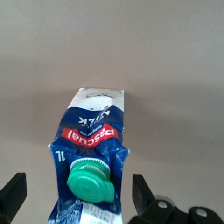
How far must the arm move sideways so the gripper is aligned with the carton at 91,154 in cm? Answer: Roughly 1.0 cm right.
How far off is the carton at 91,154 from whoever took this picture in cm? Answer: Depth: 13.6 cm.
